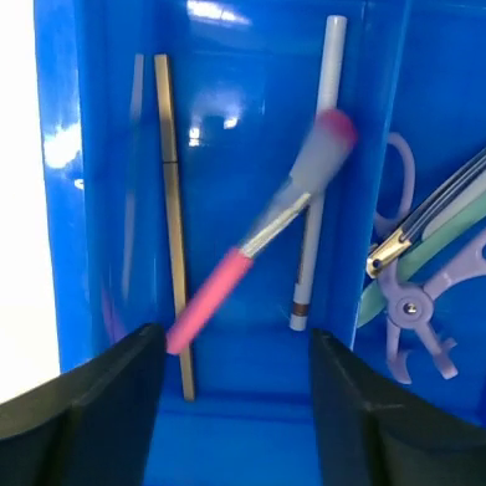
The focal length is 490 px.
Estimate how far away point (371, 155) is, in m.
0.166
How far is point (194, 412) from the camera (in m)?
0.226
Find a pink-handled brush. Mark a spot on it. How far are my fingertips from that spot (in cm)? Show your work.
Where the fingertips would meet: pixel (233, 337), depth ≈ 14.9 cm
Pink-handled brush: pixel (254, 235), depth ≈ 19.0 cm
Ahead = object depth - fingertip depth = 19.0 - 14.9 = 4.1 cm
Right of the fingertips ≈ 0.6 cm
Down from the fingertips ≈ -3.5 cm
Straight-line distance = sqrt(ahead^2 + right^2 + down^2) = sqrt(4.1^2 + 0.6^2 + (-3.5)^2) = 5.4 cm
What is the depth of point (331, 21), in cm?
17.9
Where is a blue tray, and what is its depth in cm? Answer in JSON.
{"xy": [67, 167], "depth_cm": 12.7}
